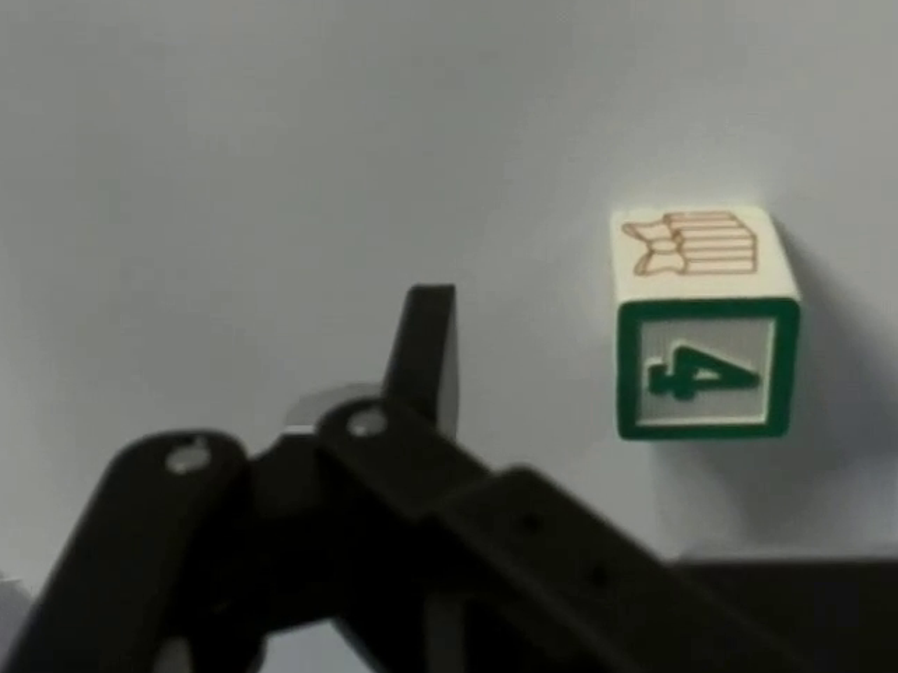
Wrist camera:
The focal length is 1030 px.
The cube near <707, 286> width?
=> ~2.9 centimetres
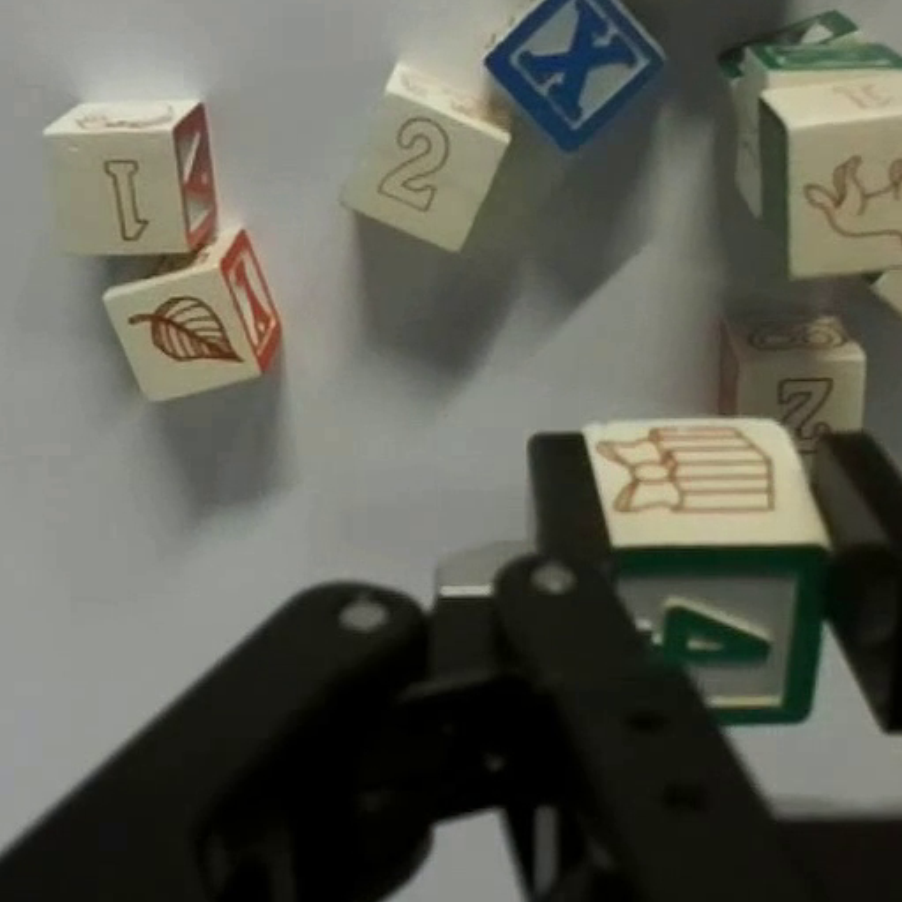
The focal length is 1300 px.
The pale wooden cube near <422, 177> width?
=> ~2.9 centimetres
